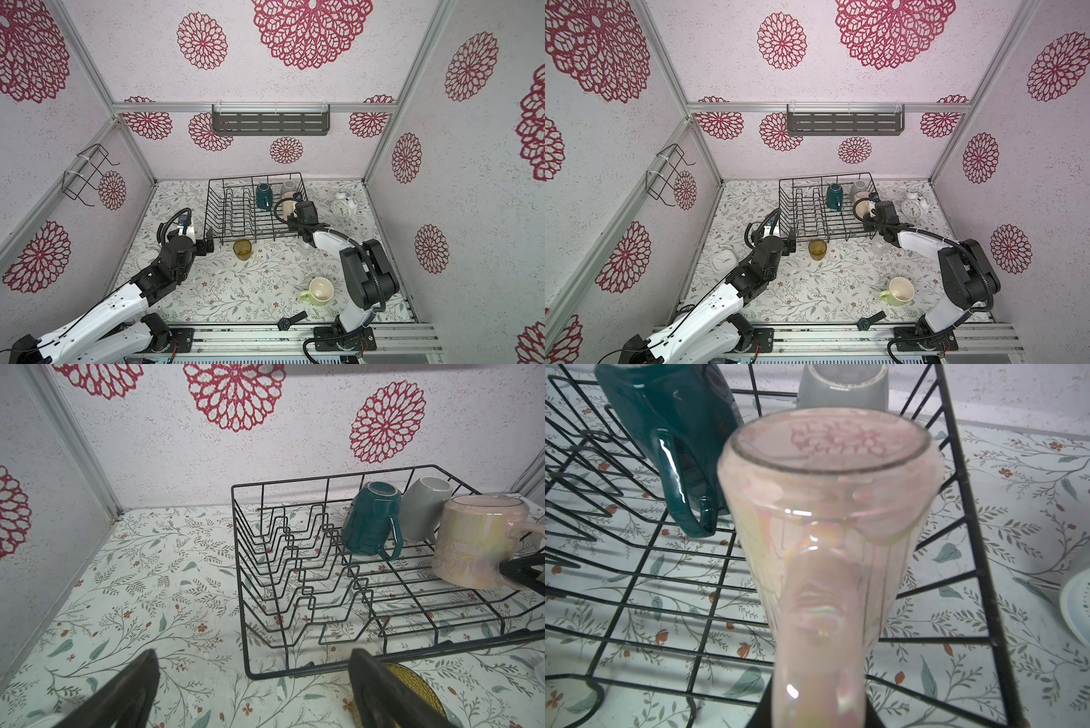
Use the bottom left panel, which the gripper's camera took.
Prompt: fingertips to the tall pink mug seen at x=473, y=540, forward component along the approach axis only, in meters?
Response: roughly 0.198 meters

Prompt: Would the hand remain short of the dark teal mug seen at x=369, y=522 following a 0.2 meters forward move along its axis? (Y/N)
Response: Y

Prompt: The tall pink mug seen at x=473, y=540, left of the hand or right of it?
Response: right

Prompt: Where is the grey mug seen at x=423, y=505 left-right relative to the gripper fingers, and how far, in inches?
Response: right: 11.7 inches

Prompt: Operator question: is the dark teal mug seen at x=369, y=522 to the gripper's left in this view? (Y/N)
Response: N

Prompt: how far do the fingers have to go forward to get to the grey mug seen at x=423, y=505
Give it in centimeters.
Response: roughly 29.5 centimeters

